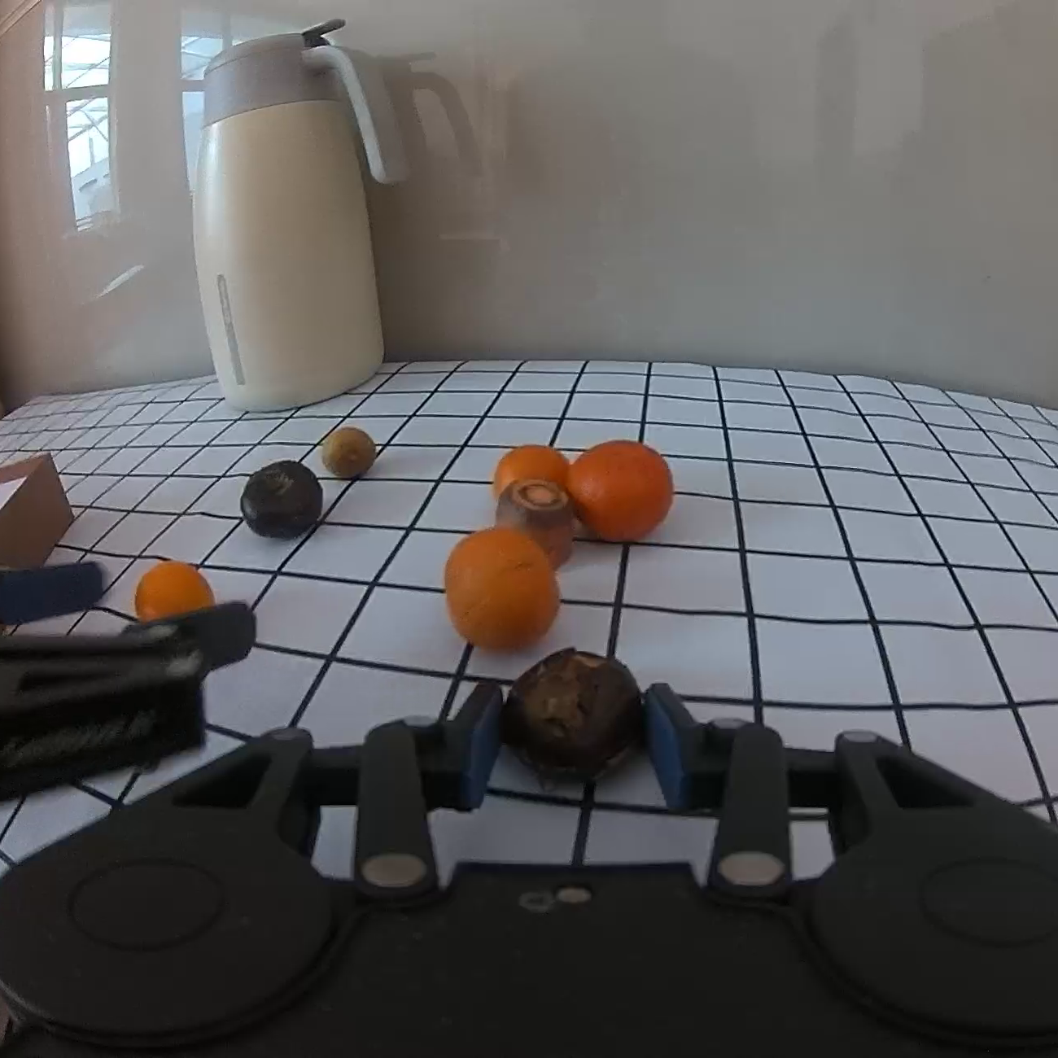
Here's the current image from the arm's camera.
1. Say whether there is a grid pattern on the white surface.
Yes, the white surface has a grid of dark lines.
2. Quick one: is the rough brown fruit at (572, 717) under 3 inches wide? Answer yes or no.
yes
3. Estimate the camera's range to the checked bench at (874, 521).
10.3 inches
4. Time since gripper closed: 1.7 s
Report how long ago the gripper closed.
The gripper closed 1.7 s ago.
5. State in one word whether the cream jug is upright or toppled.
Upright
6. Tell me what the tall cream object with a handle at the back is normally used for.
It is normally used for holding and pouring drinks, often keeping them hot or cold.
